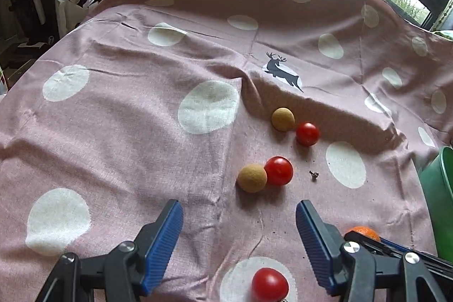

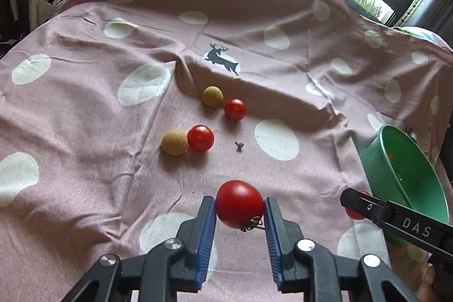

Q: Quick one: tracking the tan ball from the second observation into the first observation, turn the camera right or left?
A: Right.
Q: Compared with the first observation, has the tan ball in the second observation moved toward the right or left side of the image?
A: Left.
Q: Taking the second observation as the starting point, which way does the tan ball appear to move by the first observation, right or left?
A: Right.
